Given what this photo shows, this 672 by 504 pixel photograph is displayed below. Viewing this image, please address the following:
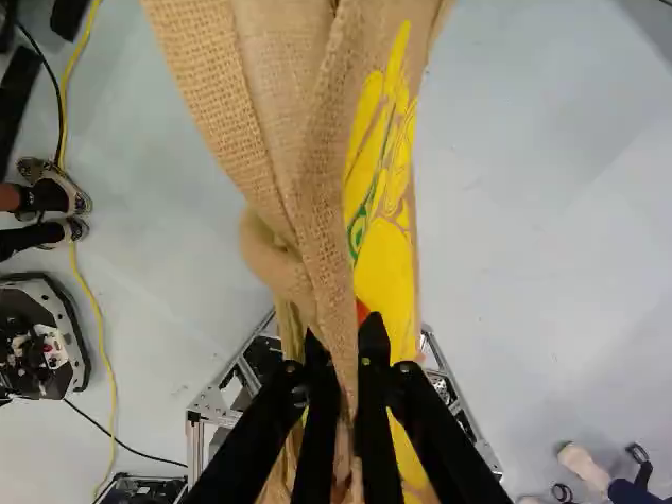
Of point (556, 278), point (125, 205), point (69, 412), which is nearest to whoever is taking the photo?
point (556, 278)

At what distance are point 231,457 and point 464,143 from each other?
916 mm

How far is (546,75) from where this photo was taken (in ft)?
2.331

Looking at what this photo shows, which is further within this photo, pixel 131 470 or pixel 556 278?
pixel 131 470

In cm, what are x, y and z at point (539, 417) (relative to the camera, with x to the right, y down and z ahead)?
(84.3, 68.6, 97.2)

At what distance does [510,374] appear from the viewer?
946mm

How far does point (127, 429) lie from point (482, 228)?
1.827 m

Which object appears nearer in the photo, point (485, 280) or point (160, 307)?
point (485, 280)

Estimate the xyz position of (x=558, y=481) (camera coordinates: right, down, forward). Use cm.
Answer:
(101.2, 104.3, 102.6)

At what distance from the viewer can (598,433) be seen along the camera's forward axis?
0.951m

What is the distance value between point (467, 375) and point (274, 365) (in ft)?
2.597

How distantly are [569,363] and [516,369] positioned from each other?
0.647 ft

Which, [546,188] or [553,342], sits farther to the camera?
[553,342]

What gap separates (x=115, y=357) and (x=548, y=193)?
5.923 feet

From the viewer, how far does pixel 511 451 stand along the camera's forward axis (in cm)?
102.2

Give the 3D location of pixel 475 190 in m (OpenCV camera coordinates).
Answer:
(0.451, -0.198, 0.812)

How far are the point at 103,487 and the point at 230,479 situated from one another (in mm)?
2168

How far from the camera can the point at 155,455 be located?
4.119 feet

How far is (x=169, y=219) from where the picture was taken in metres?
0.958

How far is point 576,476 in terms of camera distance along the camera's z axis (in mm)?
1005

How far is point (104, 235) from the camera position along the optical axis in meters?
0.999

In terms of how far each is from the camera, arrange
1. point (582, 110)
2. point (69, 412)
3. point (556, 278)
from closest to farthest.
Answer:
point (582, 110)
point (556, 278)
point (69, 412)

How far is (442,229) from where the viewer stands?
855 mm
